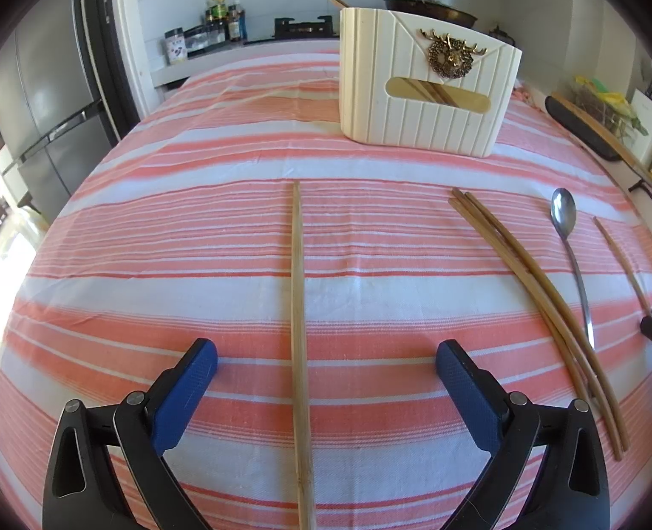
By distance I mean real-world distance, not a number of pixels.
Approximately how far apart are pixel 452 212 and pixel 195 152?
0.23 meters

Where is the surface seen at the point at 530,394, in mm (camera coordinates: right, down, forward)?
(101, 63, 88)

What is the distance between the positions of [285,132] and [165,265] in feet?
0.53

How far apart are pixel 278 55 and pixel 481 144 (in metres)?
0.50

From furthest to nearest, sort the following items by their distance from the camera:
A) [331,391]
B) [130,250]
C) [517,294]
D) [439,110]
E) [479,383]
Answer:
[439,110], [130,250], [517,294], [331,391], [479,383]

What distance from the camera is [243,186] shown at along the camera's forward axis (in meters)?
0.17

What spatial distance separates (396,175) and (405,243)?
66 mm

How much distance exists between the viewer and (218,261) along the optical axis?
0.14 metres

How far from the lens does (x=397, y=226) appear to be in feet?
0.50

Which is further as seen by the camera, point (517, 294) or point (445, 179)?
point (445, 179)

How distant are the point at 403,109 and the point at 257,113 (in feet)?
0.54

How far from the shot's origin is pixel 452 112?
0.18 meters

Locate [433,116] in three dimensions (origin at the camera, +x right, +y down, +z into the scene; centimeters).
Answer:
(9.1, -12.5, 18.3)

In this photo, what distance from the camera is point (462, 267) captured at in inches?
5.26

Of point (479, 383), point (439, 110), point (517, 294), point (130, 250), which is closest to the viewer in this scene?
point (479, 383)

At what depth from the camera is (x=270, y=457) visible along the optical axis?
3.16 inches

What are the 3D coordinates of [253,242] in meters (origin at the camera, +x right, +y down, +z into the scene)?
(-0.041, -0.013, 0.144)

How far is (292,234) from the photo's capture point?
0.485 ft

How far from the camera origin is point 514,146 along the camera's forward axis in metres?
0.24

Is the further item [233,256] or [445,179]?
[445,179]

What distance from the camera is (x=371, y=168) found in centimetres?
18.7

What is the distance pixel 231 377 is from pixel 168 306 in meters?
0.05
